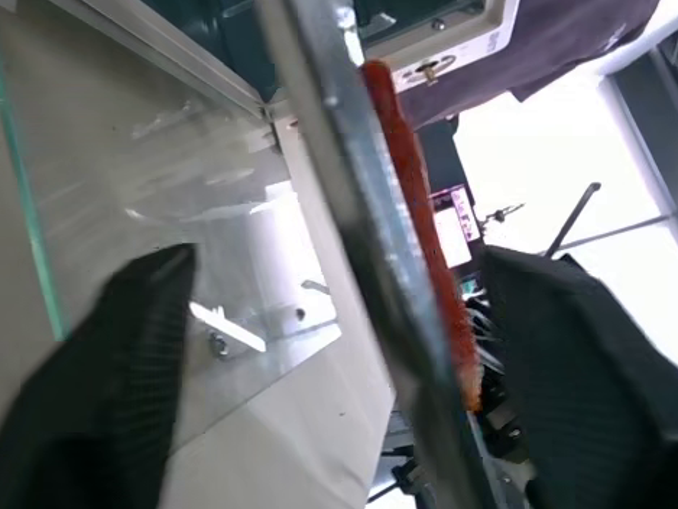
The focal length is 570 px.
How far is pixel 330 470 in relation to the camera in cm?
32.8

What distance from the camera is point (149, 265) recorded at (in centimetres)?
9.0

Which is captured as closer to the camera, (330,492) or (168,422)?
(168,422)

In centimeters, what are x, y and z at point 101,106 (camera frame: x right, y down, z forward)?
(-9.2, -5.8, 21.3)

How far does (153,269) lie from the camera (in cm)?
8.8

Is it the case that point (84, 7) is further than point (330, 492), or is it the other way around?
point (330, 492)

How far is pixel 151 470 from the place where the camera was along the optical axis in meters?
0.075

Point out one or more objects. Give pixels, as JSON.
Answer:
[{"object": "glass door", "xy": [125, 195]}]

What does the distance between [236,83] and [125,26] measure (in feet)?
0.393

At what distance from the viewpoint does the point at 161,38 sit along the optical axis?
259 mm

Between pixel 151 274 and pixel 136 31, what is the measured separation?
195 millimetres

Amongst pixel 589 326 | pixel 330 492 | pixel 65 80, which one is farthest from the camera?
pixel 330 492

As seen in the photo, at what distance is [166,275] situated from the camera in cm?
8.8

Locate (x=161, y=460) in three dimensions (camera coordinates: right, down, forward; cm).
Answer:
(-2.5, 2.9, 7.9)

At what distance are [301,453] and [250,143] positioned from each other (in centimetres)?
18.9

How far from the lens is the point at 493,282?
0.312 feet

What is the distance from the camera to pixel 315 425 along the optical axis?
0.327m

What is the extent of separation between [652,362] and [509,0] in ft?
1.057
